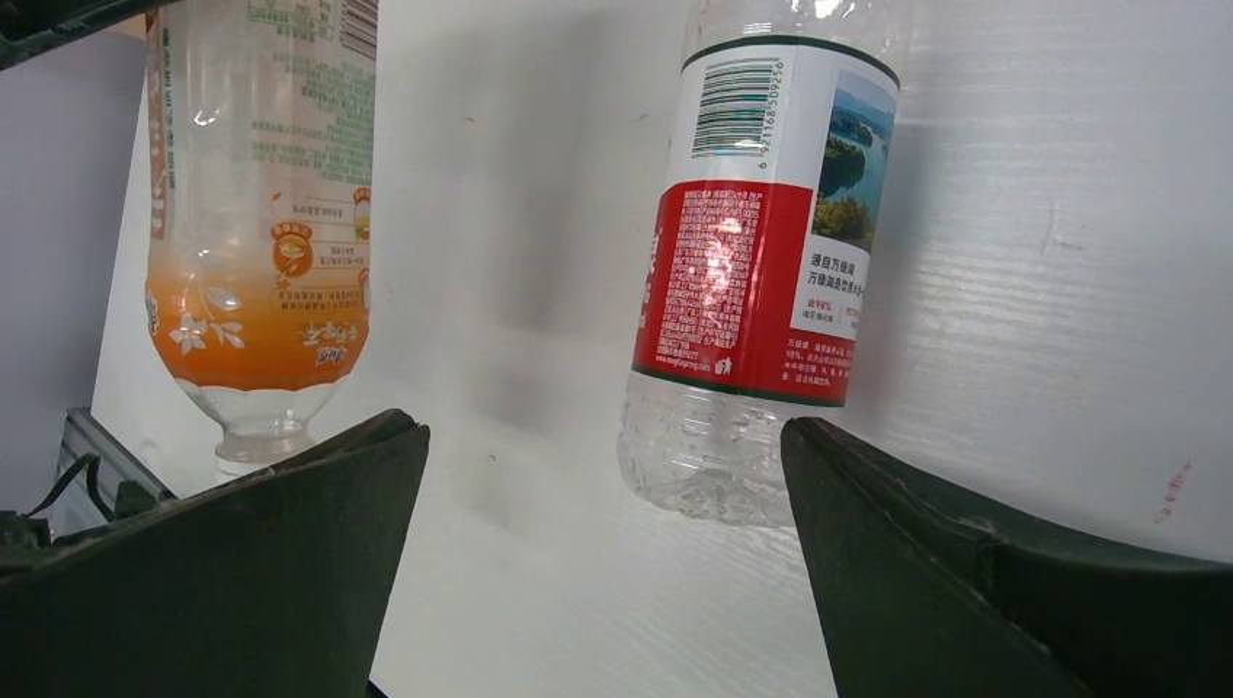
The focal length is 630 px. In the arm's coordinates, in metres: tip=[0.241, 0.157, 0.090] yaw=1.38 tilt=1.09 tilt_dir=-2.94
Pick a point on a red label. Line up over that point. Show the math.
Red label: pixel (721, 342)
Where the gripper would land: (654, 421)
Offset right in the picture ≈ 0.020 m
Offset up in the picture ≈ 0.020 m
Picture right, in the arm's axes = (cos(yaw), sin(yaw)) = (cos(1.38), sin(1.38)) = (0.190, 0.982)
Picture up, in the arm's axes = (-sin(yaw), cos(yaw)) = (-0.982, 0.190)
Move = offset right × picture right + offset up × picture up = 0.020 × (0.190, 0.982) + 0.020 × (-0.982, 0.190) = (-0.016, 0.023) m
Goal = tip + move = (0.241, 0.157) + (-0.016, 0.023) = (0.225, 0.180) m
Length of the move = √((-0.016)² + 0.023²) = 0.028 m
Already lined up (within 0.02 m)? 0.028 ≥ 0.02, so no
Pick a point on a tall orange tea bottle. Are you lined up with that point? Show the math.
Tall orange tea bottle: pixel (263, 66)
Where the gripper would land: (654, 421)
Offset right in the picture ≈ -0.088 m
Offset up in the picture ≈ 0.098 m
Picture right, in the arm's axes = (cos(yaw), sin(yaw)) = (cos(1.38), sin(1.38)) = (0.190, 0.982)
Picture up, in the arm's axes = (-sin(yaw), cos(yaw)) = (-0.982, 0.190)
Move = offset right × picture right + offset up × picture up = -0.088 × (0.190, 0.982) + 0.098 × (-0.982, 0.190) = (-0.113, -0.068) m
Goal = tip + move = (0.241, 0.157) + (-0.113, -0.068) = (0.128, 0.089) m
Length of the move = √((-0.113)² + (-0.068)²) = 0.132 m
Lined up (within 0.02 m)? 0.132 ≥ 0.02, so no
